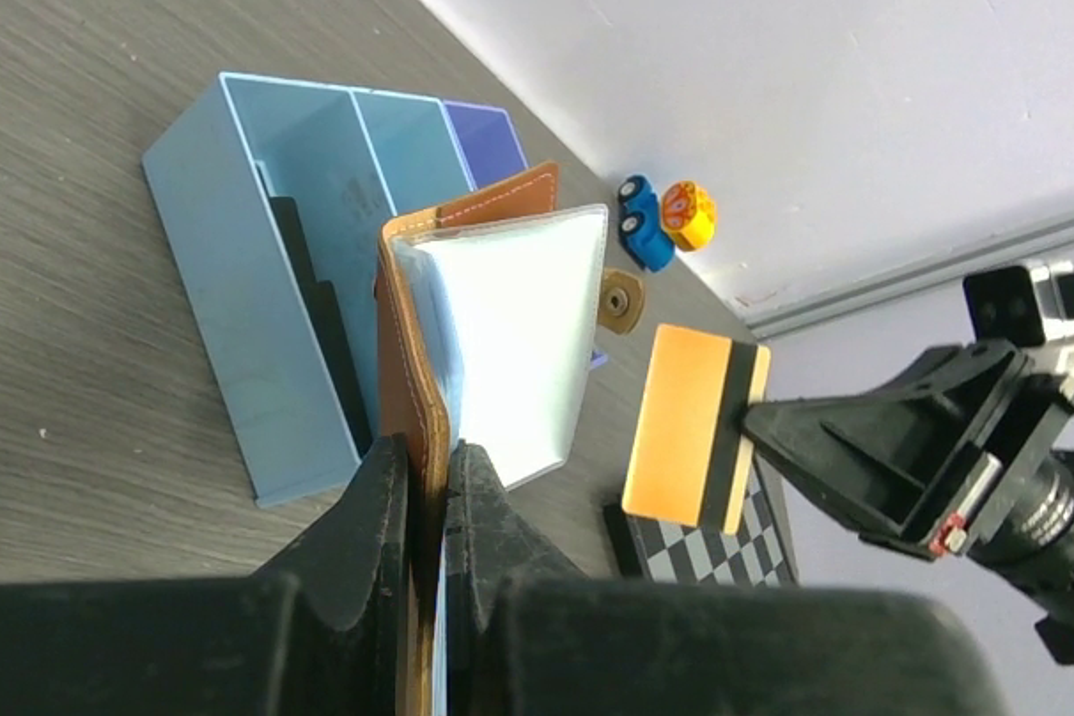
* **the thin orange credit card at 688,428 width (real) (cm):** 4.8
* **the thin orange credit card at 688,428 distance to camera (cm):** 33.9
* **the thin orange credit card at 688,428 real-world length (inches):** 3.3
